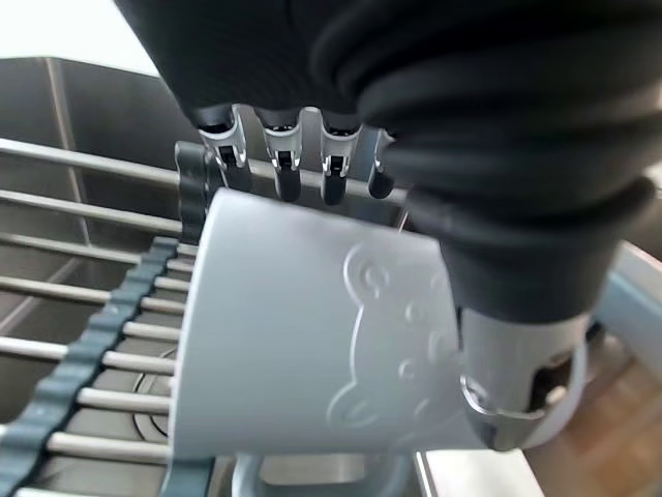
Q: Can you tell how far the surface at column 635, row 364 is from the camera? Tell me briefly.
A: 18.5 cm from the camera.
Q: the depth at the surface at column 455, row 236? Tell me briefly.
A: About 6.8 cm.
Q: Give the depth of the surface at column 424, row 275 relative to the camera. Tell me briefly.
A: It's roughly 10.4 cm from the lens.
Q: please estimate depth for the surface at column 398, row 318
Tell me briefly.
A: It's roughly 9.8 cm from the lens.
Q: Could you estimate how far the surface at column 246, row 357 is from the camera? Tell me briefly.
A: It's about 8.6 cm away.
